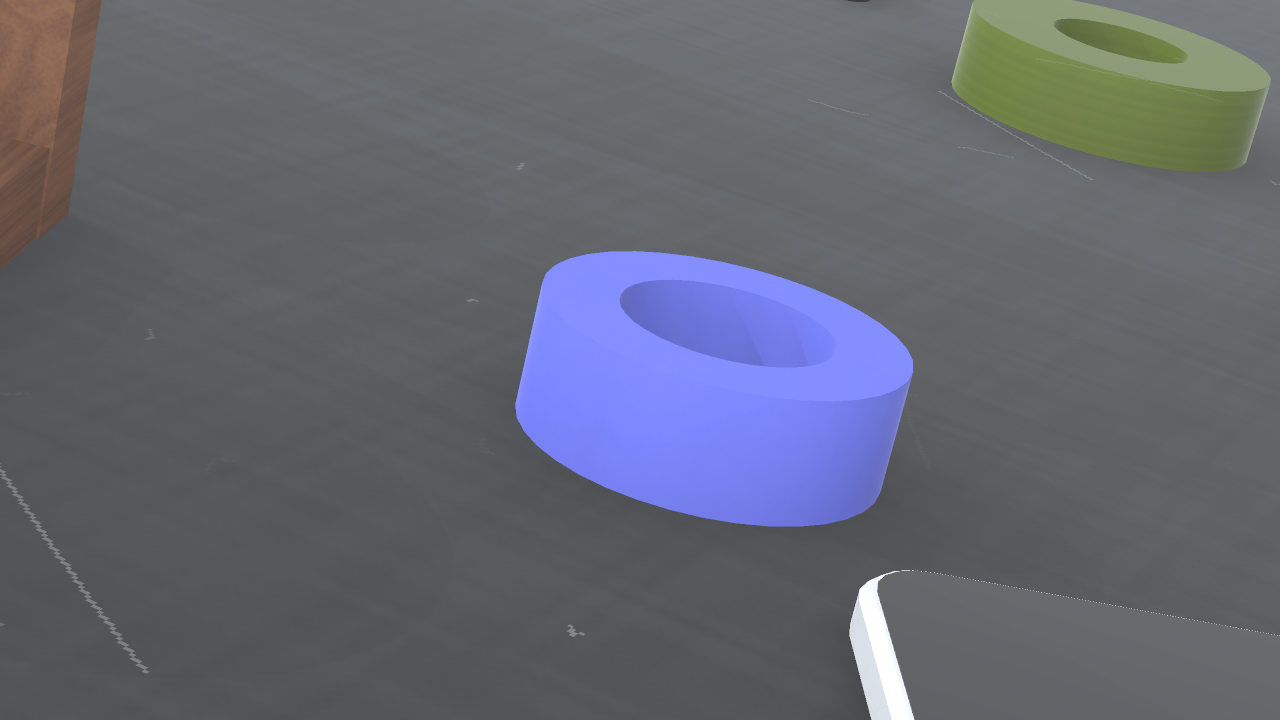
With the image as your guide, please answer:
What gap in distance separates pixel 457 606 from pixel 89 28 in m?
0.13

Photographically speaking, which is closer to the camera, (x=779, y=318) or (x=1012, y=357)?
(x=779, y=318)

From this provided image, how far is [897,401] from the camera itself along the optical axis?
15.58 inches

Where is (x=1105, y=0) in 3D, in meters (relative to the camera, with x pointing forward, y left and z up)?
(0.790, -0.130, 0.101)

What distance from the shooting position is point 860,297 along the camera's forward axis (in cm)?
49.1

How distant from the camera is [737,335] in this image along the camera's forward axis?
421 mm

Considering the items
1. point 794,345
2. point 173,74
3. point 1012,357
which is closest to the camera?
point 794,345

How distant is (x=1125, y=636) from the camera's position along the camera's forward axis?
1.175ft

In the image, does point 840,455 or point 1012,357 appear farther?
point 1012,357

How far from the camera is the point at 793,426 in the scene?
1.253 feet

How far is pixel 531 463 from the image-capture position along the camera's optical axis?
39.0 cm

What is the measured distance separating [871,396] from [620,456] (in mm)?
36

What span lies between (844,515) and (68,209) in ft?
0.44

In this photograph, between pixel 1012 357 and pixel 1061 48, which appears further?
pixel 1061 48

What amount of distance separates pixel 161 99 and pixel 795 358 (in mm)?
150

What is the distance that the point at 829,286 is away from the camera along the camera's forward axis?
49.3 cm

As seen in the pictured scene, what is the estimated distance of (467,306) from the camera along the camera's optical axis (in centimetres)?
44.3

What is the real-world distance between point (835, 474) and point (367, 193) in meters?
0.13

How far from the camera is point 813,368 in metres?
0.39

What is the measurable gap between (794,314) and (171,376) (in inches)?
3.61

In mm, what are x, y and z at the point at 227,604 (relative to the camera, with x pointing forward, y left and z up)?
(330, 48, -29)

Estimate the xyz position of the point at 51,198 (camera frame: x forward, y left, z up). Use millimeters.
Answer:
(430, 90, 25)

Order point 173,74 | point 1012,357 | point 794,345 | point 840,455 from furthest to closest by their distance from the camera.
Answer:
point 173,74 > point 1012,357 > point 794,345 > point 840,455
